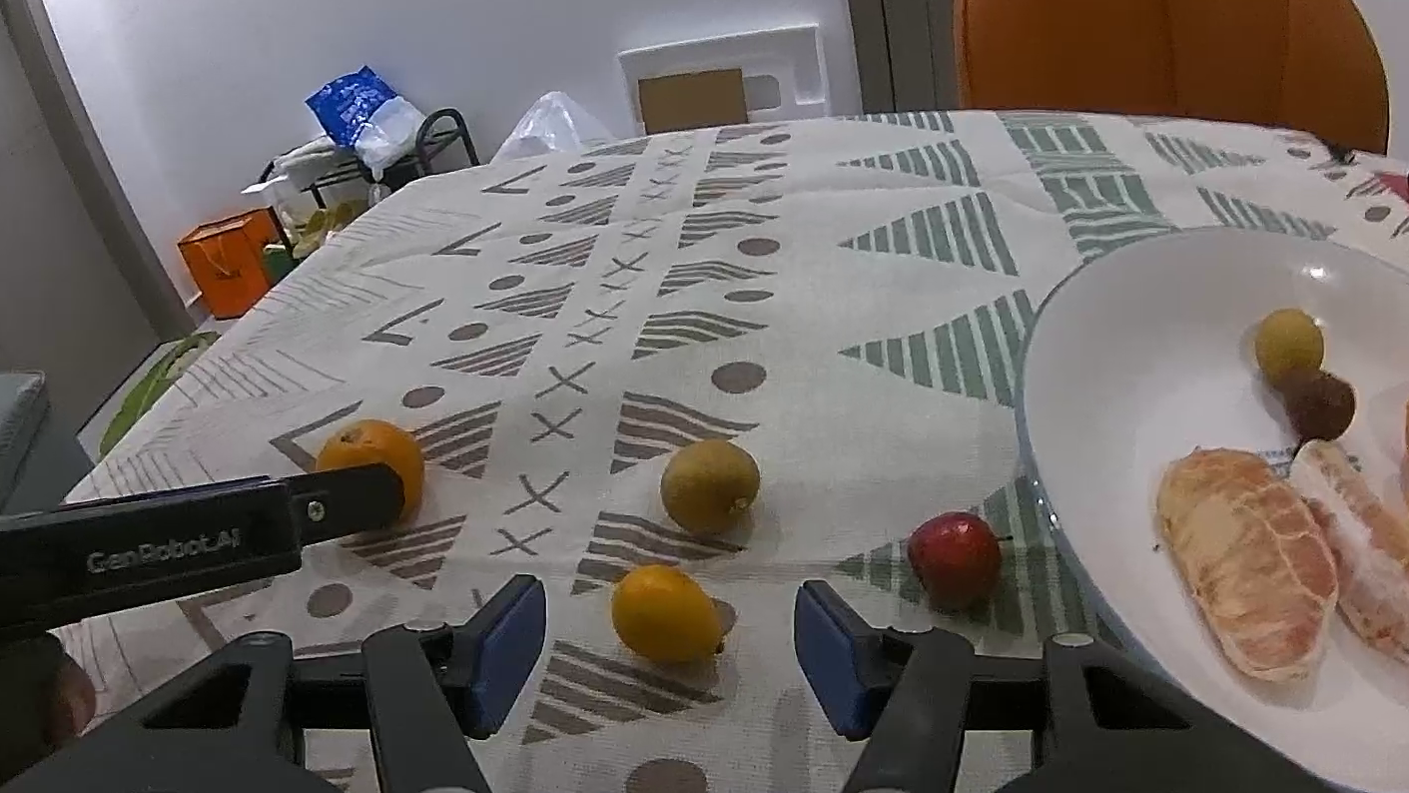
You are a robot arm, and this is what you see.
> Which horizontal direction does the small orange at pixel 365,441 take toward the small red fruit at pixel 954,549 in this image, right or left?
Right
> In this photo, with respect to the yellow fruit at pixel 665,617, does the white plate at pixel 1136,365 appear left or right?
Right
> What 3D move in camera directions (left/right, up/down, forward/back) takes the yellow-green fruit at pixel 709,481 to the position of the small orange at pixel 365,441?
11.2 cm to the left, 0.9 cm up, 3.3 cm forward
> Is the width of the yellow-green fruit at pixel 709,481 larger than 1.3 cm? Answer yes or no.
Yes
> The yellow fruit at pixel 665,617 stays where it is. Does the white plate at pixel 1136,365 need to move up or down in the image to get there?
Down
